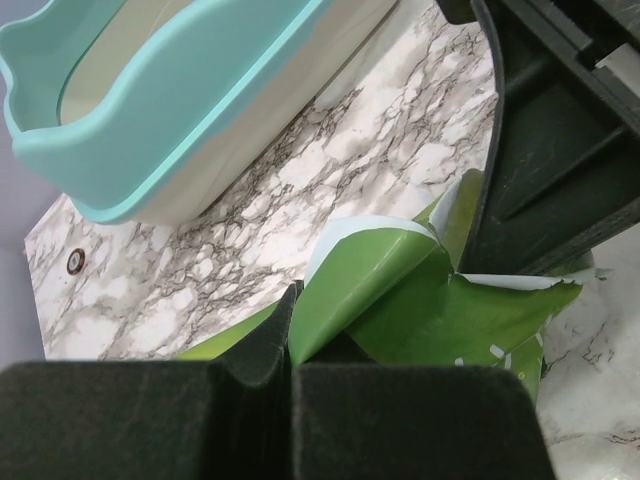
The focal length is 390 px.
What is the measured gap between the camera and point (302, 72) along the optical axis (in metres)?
0.378

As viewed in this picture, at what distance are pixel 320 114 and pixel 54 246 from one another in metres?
0.490

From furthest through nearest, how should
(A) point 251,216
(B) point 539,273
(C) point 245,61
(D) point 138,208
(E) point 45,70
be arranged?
(E) point 45,70, (A) point 251,216, (D) point 138,208, (C) point 245,61, (B) point 539,273

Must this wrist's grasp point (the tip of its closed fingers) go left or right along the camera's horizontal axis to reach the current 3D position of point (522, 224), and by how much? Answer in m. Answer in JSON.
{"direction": "right", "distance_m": 0.082}

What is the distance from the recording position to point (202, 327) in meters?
0.419

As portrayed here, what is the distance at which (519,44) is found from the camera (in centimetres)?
14.1

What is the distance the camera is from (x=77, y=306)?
54.3 centimetres

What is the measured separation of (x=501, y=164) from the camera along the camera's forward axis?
0.495 feet

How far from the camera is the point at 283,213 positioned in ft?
1.337

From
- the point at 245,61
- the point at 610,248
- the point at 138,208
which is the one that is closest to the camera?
the point at 610,248

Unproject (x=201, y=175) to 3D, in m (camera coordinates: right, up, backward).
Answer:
(-0.124, 0.071, -0.399)

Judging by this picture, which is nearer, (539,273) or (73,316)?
(539,273)

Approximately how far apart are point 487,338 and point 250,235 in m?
0.322

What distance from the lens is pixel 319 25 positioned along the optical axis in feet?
1.130

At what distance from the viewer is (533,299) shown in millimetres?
133

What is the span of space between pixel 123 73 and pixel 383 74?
23.9 cm

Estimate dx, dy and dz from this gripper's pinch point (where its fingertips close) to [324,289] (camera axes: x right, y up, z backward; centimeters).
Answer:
(0.7, 0.8, 5.7)

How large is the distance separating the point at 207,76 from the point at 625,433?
1.298 ft

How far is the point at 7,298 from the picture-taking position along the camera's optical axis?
0.610 m

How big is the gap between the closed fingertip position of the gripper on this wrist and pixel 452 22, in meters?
0.179

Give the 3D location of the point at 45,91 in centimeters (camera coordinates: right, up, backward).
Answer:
(-35.9, 19.8, -50.1)

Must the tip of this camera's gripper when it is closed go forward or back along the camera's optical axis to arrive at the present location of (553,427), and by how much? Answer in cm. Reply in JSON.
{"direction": "forward", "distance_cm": 10.1}

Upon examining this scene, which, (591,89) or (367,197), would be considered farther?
(367,197)

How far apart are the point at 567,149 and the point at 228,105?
11.16 inches

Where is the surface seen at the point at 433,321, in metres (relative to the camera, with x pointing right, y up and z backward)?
(0.036, -0.025, -0.127)

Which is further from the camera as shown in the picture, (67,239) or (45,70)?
(67,239)
